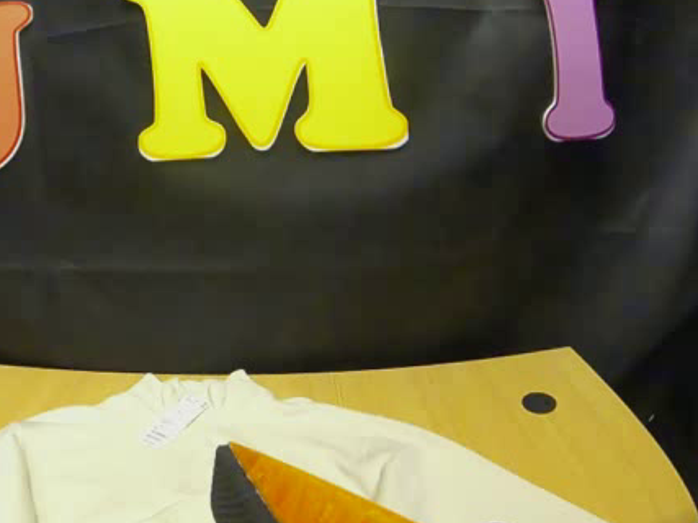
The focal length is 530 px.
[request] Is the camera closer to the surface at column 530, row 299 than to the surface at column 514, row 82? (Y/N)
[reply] N
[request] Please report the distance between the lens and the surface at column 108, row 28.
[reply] 557 mm
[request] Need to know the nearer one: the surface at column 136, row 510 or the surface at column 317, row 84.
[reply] the surface at column 136, row 510
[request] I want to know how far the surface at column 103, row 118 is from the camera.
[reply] 589 mm
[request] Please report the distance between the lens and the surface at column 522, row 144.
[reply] 668 mm
